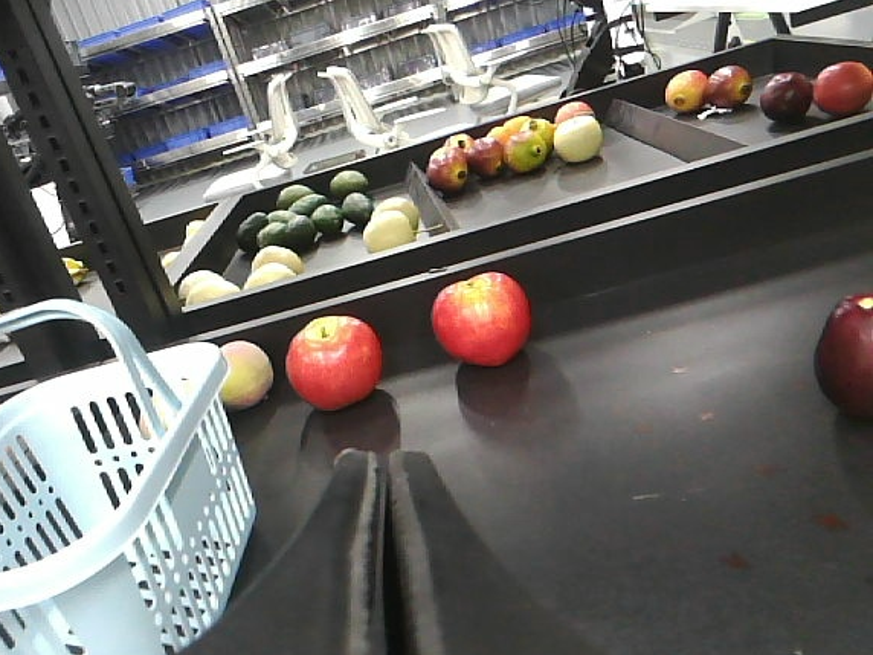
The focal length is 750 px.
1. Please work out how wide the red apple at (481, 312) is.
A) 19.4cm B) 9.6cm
B
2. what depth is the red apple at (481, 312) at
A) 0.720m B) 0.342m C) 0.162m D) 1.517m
A
